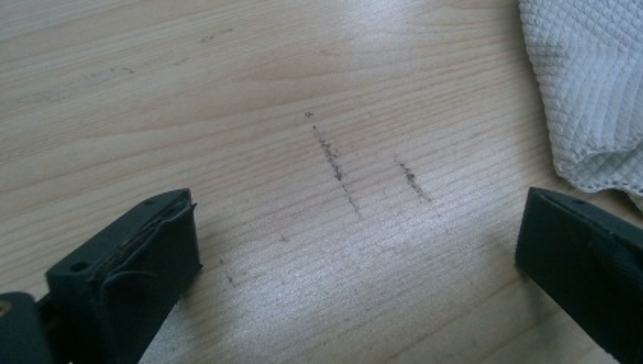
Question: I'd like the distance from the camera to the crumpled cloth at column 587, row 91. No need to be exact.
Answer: About 0.11 m from the camera.

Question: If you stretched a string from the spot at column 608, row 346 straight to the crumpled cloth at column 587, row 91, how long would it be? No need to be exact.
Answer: Straight line: 0.09 m.

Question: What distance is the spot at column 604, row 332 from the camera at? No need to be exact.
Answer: Depth: 0.07 m.

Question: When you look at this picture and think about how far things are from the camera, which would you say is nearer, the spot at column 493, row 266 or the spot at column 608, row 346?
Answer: Pretty sure it's the spot at column 608, row 346.

